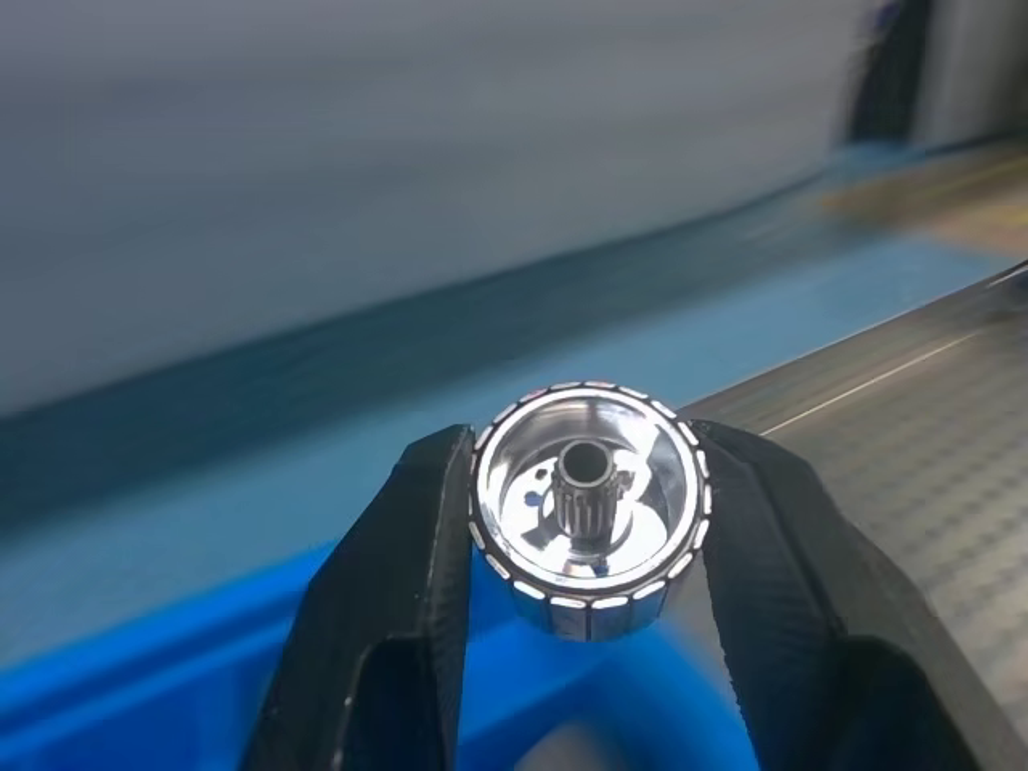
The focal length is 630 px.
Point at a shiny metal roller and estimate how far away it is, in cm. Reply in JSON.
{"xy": [590, 485], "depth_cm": 8.5}
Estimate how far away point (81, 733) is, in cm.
18.4
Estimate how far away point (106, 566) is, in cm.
30.4
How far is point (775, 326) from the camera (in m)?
0.44
